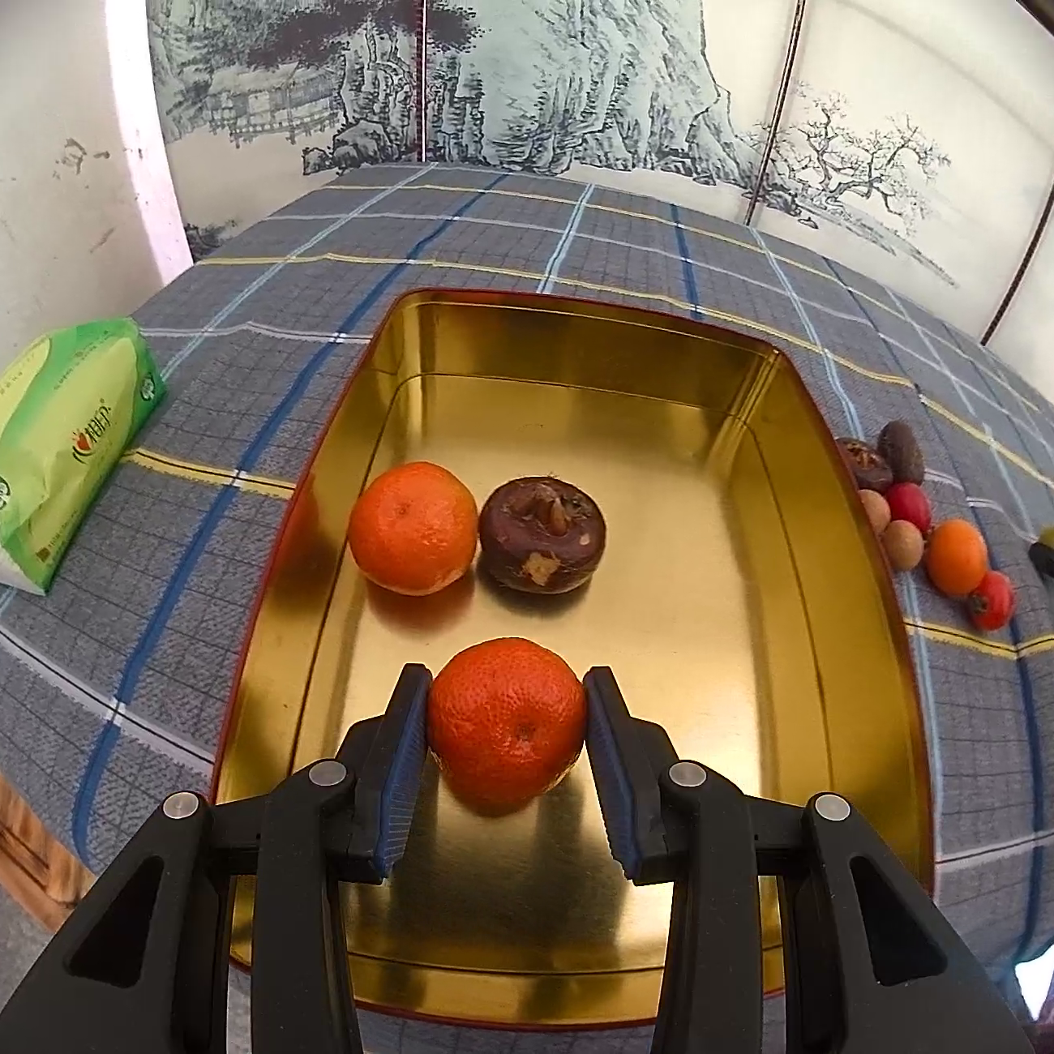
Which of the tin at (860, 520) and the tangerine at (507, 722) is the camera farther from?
tin
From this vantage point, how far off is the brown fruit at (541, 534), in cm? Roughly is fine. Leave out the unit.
15
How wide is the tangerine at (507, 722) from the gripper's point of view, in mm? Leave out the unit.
36
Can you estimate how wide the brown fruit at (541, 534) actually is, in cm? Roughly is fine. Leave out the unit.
4
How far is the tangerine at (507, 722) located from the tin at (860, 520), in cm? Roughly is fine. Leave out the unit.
13
